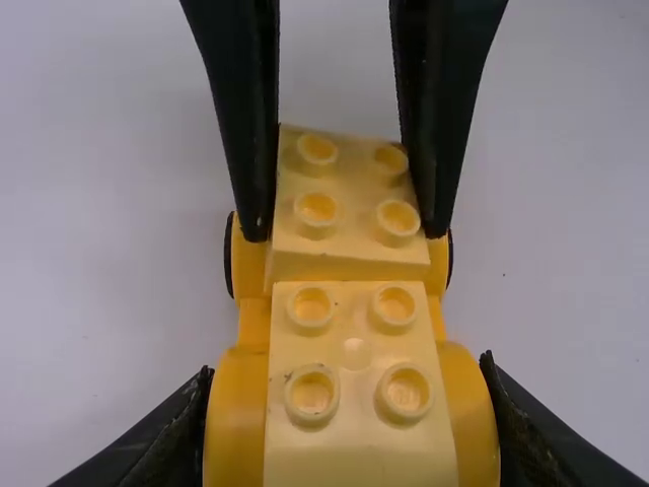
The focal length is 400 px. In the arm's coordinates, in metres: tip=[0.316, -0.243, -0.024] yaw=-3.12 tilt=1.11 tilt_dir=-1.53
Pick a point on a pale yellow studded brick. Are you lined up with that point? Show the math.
Pale yellow studded brick: at (355, 350)
Spot straight below the gripper: (335, 391)
Gap right in the image ~ 0.004 m
Gap up in the image ~ 0.000 m
Image right, in the arm's axes = (cos(yaw), sin(yaw)) = (cos(-3.12), sin(-3.12)) = (-1.000, -0.022)
Image up, in the arm's axes = (-sin(yaw), cos(yaw)) = (0.022, -1.000)
Move = gap right * image right + gap up * image up = 0.004 * (-1.000, -0.022) + 0.000 * (0.022, -1.000) = (-0.004, 0.000) m
New position = tip + move = (0.316, -0.243) + (-0.004, 0.000) = (0.312, -0.243) m
Distance to move = sqrt((-0.004)**2 + 0.000**2) = 0.004 m
Lined up (within 0.02 m)? 0.004 < 0.02, so yes
